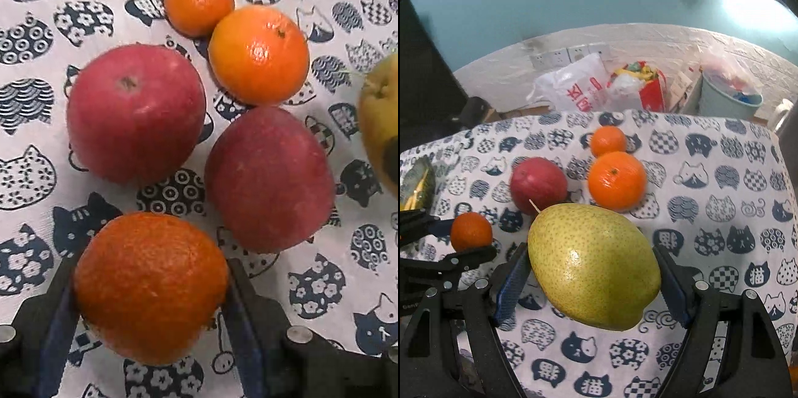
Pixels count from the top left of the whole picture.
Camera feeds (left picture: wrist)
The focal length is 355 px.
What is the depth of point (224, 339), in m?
0.172
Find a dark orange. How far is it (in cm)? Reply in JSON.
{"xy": [151, 288], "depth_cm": 8.7}
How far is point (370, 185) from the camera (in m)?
0.220
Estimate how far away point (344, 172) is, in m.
0.222
